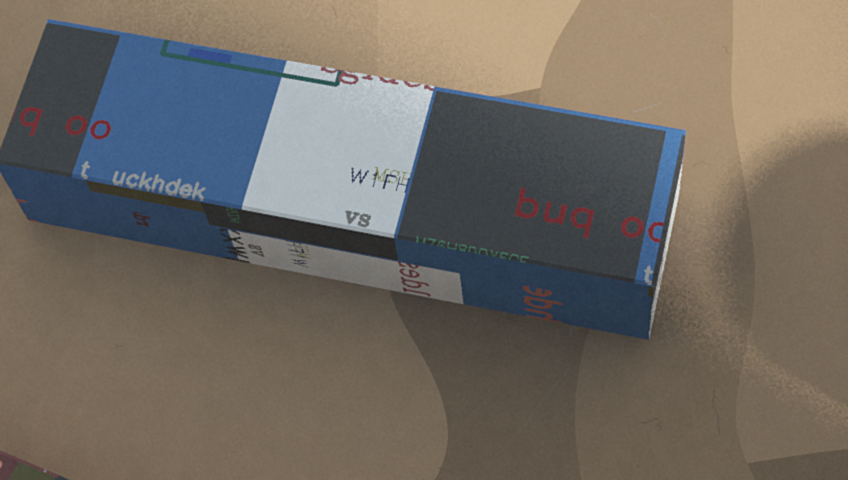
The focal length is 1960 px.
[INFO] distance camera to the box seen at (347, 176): 517mm
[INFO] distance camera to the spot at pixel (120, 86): 534mm
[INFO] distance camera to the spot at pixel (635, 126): 517mm
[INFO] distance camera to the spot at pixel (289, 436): 526mm
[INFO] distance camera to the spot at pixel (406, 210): 512mm
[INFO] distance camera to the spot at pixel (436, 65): 573mm
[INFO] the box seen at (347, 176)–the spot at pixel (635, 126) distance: 77mm
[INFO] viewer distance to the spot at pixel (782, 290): 535mm
